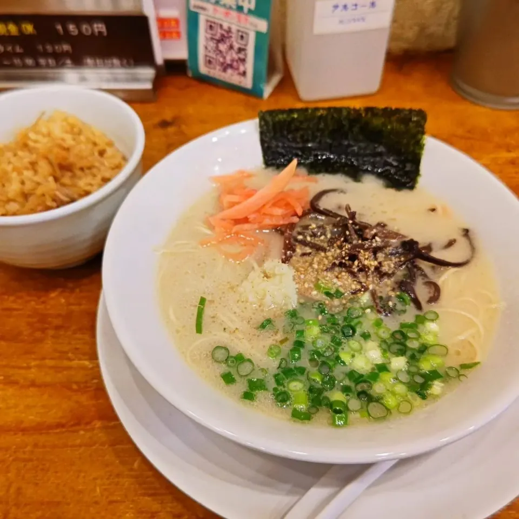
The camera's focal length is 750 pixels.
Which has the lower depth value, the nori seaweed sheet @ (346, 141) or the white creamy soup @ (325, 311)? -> Pretty sure it's the white creamy soup.
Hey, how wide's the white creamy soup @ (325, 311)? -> I'd say 15.9 centimeters.
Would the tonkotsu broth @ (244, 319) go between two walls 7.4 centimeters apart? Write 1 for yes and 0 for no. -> 0
